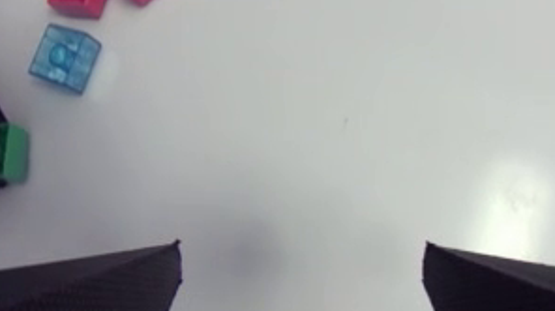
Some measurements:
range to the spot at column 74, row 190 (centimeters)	22.5
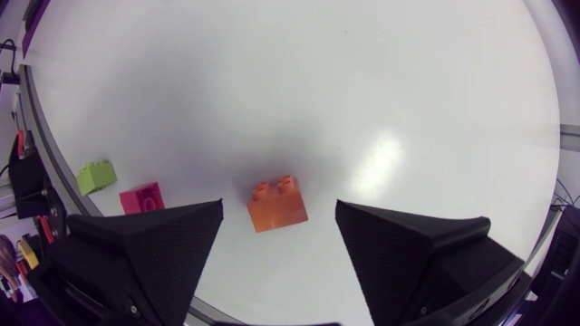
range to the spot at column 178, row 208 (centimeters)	7.3
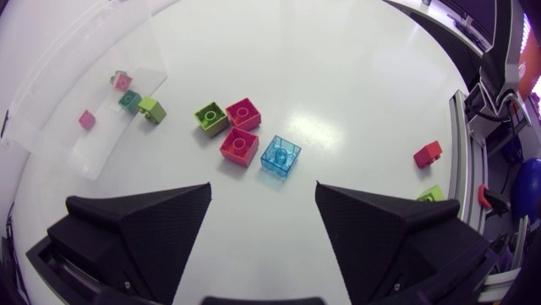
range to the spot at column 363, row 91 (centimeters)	26.3
